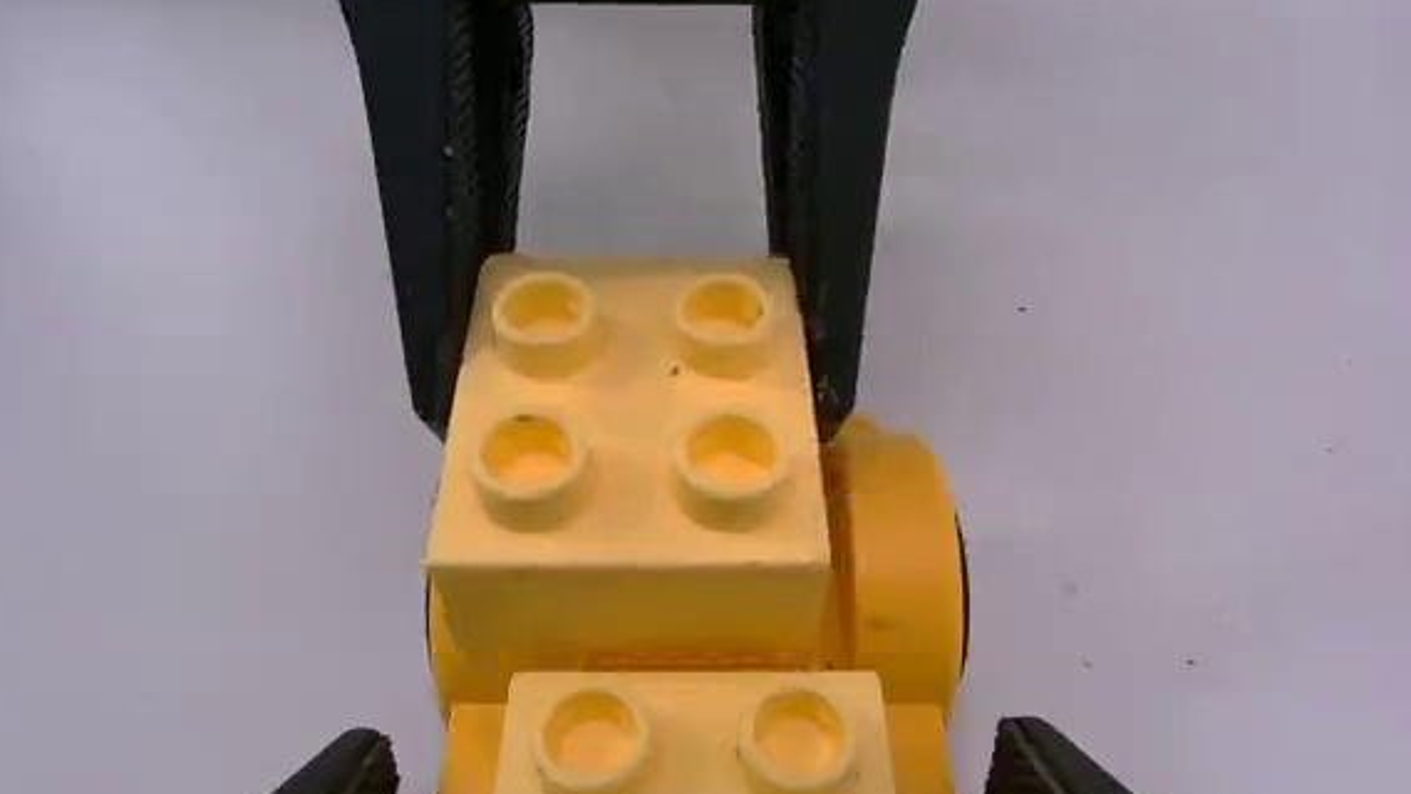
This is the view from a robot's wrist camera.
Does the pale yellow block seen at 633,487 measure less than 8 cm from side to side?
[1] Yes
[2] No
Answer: [1]
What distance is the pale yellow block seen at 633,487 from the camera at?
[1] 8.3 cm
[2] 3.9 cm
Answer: [1]
